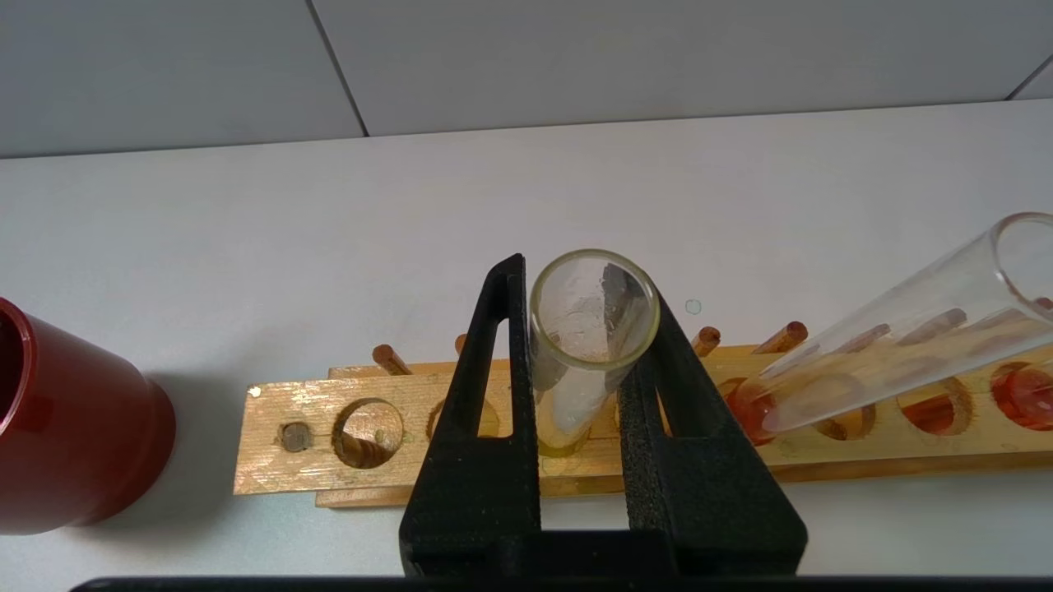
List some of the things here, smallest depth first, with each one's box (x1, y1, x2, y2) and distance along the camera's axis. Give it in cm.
wooden test tube rack: [234, 323, 1053, 507]; 18.2 cm
red cup: [0, 298, 175, 534]; 20.0 cm

